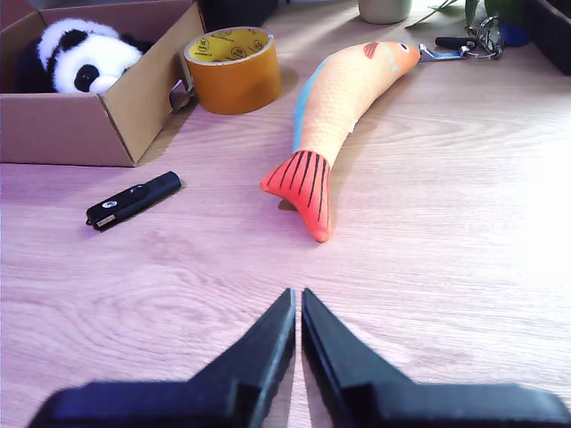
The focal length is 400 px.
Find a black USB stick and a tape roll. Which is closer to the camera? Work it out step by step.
Black USB stick: at (133, 199), depth ~ 30.2 cm
Tape roll: at (230, 69), depth ~ 35.9 cm
Depths: 30.2 < 35.9
Closer to the camera: black USB stick
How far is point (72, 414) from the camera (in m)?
0.052
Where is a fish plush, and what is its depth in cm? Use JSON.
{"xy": [343, 107], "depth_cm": 30.5}
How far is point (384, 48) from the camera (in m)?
0.361
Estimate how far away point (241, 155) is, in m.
0.343
